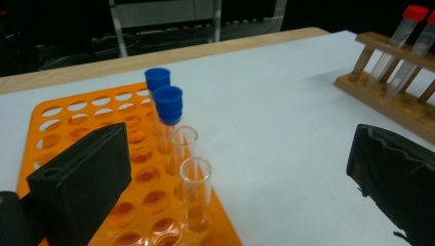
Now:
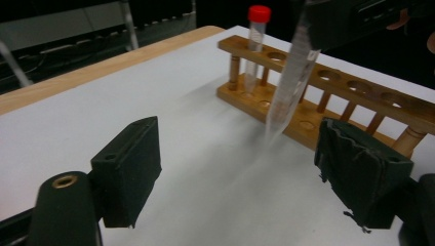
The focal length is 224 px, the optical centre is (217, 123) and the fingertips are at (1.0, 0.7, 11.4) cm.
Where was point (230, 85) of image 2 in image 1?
[351, 76]
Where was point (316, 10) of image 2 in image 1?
out of view
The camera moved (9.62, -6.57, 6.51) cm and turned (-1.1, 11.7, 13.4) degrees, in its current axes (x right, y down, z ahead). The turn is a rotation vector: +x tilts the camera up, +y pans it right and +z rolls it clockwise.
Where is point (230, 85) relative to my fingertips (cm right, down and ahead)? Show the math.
Same point in image 1: (351, 76)
Lens distortion: small
Corrected for the turn = (351, 76) rotated by (1.1, -11.7, -13.4) degrees = (283, 53)
Parallax in x = 283 - 230 = 53 px
Pixels from centre = 283 - 217 = 66 px
Depth = (focal length * move right - pixels from centre * move ahead) / parallax = (224 * 9.62 - 66 * 6.51) / 53 = (2154.88 - 429.66) / 53 = 1725.22 / 53 = 32.6 cm
Right of the camera = (x - centre x) * depth / focal length = (230 - 217) * 32.6 / 224 = 1.9 cm
Down from the camera = (y - centre y) * depth / focal length = (85 - 123) * 32.6 / 224 = -5.5 cm
Offset = (right, down, depth) - fingertips = (1.9, -5.5, 32.6) - (1.0, 0.7, 11.4) = (0.9, -6.2, 21.2) cm
Would closing now pinch that exact spot? no
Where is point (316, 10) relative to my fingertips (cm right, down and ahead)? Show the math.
Same point in image 1: out of view, so can't triangulate
Depth by eye ≈ 9.9 cm
Right of the camera = (x - centre x) * depth / focal length = (316 - 217) * 9.9 / 224 = 4.4 cm
Down from the camera = (y - centre y) * depth / focal length = (10 - 123) * 9.9 / 224 = -5.0 cm
Offset = (right, down, depth) - fingertips = (4.4, -5.0, 9.9) - (1.0, 0.7, 11.4) = (3.4, -5.7, -1.5) cm
Would closing now pinch that exact spot? no
